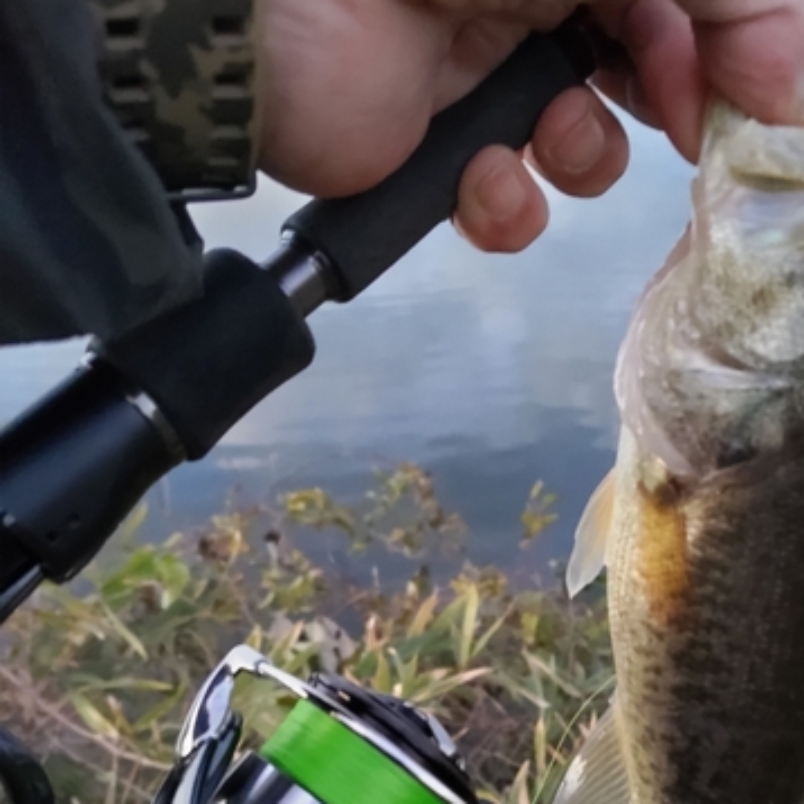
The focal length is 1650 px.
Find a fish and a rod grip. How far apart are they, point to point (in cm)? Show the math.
Fish: pixel (726, 569), depth: about 38.4 cm
Rod grip: pixel (441, 162), depth: about 38.6 cm
Offset across the image: about 11.6 cm
Depth offset = 38.6 - 38.4 = 0.2 cm
Distance = sqrt(offset across the image^2 + depth offset^2) = sqrt(11.6^2 + 0.2^2) = 11.6 cm
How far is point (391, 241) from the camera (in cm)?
37.7
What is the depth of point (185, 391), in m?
0.340
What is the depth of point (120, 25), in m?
0.321
